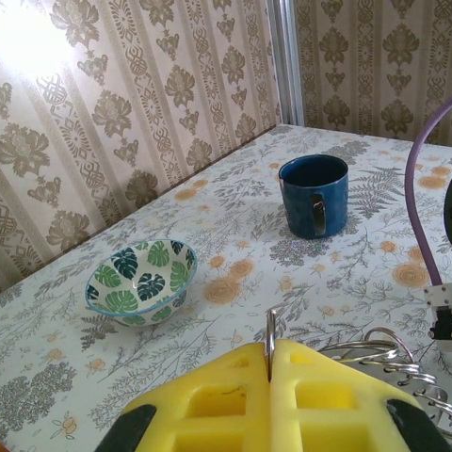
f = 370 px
1. Which way to the patterned bowl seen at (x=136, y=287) from the tool tip, left or right?
Left
2. Please tell me the depth of the patterned bowl as seen from the camera. (Unit: centimetres)
44.7 cm
